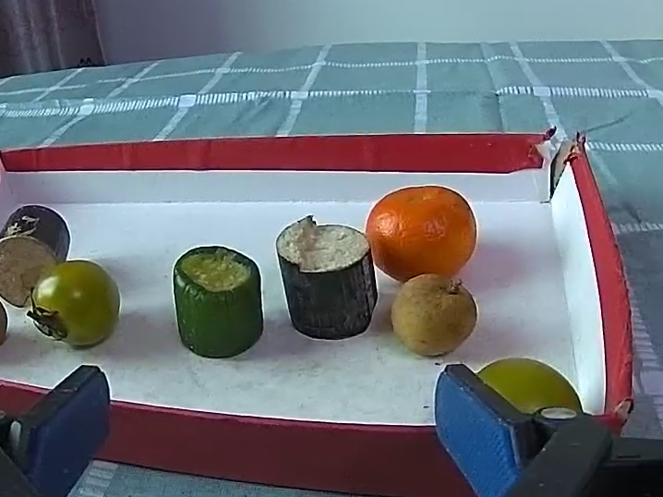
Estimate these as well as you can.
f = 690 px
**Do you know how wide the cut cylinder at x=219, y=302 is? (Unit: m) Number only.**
0.031

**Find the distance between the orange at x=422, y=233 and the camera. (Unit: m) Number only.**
0.258

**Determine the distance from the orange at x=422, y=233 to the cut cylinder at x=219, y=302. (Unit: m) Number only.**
0.081

